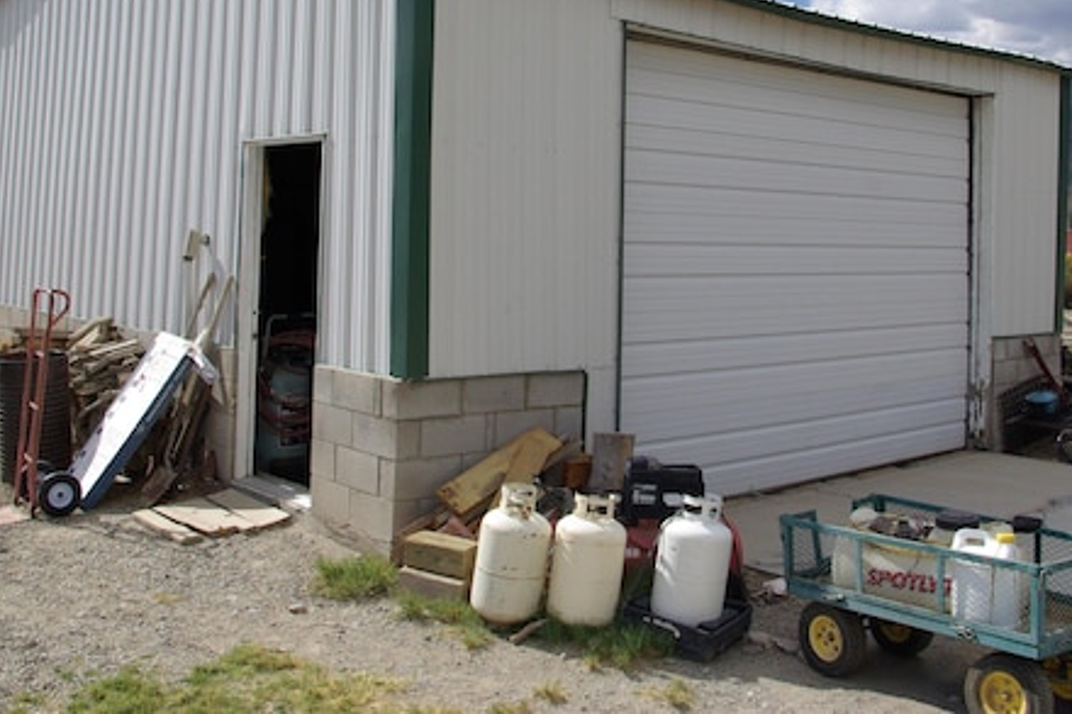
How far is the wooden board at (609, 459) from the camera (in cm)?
678.1
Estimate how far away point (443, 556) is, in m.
6.13
